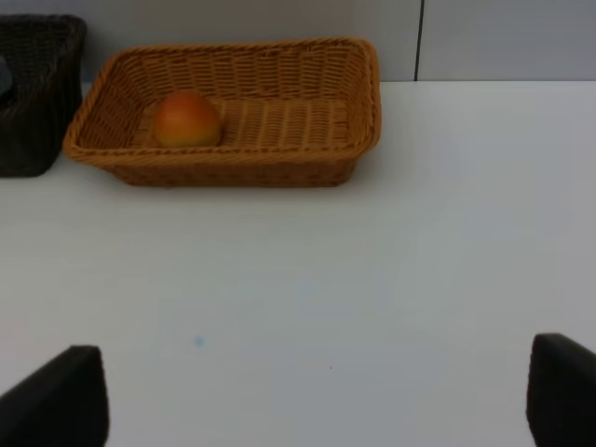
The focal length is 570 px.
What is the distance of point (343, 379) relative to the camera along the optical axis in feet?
1.384

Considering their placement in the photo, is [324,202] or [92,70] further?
[92,70]

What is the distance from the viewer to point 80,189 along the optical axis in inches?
23.06

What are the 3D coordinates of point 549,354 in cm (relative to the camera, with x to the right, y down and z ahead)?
(4.9, 2.5, 11.2)

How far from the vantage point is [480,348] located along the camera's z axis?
43.6 cm

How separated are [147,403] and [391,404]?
176 millimetres

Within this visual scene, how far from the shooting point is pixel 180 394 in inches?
16.53

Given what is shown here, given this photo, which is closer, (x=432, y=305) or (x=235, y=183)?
(x=432, y=305)

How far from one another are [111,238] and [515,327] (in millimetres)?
363

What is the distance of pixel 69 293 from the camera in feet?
1.610

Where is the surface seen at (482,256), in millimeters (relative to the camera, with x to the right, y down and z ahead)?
(160, 27, 499)

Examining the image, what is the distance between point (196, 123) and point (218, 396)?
10.93 inches

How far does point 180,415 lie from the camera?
408 millimetres

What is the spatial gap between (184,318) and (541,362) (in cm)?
38.3

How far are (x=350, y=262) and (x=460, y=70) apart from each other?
31.7 cm

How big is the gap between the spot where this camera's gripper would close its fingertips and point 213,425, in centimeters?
30.9

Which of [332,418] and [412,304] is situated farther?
[412,304]

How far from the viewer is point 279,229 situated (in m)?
0.534

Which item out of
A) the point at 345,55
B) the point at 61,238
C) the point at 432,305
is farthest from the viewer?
the point at 345,55

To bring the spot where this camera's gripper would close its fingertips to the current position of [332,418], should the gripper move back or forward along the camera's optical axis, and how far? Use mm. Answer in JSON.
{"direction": "forward", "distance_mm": 281}

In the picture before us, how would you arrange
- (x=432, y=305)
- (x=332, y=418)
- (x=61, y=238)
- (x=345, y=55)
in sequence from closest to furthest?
(x=332, y=418)
(x=432, y=305)
(x=61, y=238)
(x=345, y=55)

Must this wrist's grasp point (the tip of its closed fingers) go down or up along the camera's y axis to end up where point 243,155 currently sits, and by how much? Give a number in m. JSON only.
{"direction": "up", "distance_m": 0.093}

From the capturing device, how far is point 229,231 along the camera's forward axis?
1.754 ft

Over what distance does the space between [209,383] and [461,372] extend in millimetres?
187

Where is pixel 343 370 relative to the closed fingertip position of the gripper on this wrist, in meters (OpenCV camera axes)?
(0.030, 0.079, 0.307)

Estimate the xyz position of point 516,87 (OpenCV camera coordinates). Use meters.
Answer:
(0.255, -0.164, 0.676)

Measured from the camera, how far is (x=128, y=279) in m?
0.499
